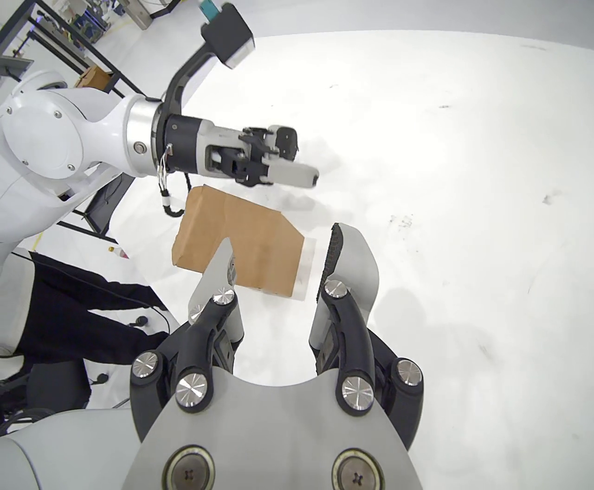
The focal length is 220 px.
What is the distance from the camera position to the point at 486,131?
0.24 metres

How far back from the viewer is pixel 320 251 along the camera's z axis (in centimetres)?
28.2

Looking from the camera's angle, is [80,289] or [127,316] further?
[127,316]

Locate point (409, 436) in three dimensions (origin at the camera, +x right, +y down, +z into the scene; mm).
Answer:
(34, 53, 55)

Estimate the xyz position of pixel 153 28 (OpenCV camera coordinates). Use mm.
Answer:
(-1649, -2690, 2644)

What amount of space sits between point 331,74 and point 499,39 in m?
0.24

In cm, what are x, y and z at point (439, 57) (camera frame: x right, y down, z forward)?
(22.4, -26.1, 29.1)

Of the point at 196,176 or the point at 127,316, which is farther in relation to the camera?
the point at 127,316

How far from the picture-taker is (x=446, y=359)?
0.638ft

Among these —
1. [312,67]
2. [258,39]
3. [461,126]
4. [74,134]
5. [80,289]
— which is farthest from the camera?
[80,289]

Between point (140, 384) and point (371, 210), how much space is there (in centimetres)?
26.5

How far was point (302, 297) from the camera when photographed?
0.27 m

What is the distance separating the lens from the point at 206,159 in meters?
0.21

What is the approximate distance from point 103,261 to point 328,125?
182.6 centimetres

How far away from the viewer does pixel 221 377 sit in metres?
0.06

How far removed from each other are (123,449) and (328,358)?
1.082 feet

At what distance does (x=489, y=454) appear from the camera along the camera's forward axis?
0.16 metres

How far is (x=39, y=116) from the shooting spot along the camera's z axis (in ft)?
0.59

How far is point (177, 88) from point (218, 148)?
0.238 feet

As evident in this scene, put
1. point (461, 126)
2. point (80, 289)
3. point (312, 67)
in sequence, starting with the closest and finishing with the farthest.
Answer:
1. point (461, 126)
2. point (312, 67)
3. point (80, 289)

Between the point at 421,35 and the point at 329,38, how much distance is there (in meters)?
0.17

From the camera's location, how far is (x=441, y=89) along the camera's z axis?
27.6cm
